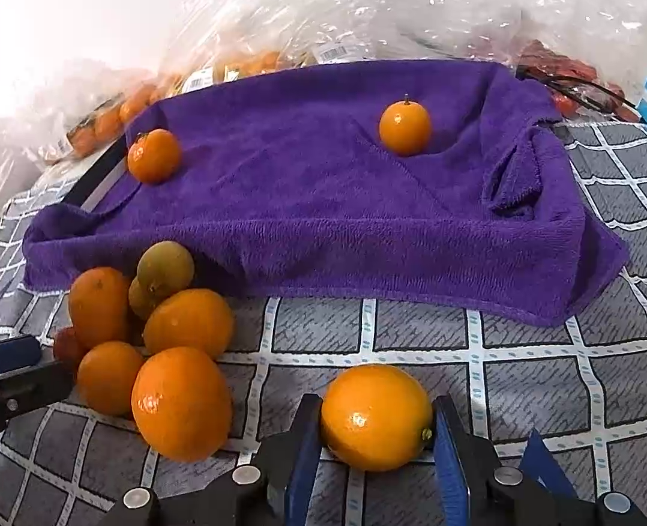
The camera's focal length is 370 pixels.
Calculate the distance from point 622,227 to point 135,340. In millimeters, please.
Straight line: 256mm.
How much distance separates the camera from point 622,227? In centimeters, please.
15.0cm, roughly.
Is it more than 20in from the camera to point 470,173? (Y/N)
N.
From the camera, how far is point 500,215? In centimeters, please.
16.1cm, roughly.
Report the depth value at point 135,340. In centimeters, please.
Estimated at 16.1cm.
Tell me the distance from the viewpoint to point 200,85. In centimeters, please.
Roughly 36.4cm from the viewpoint.
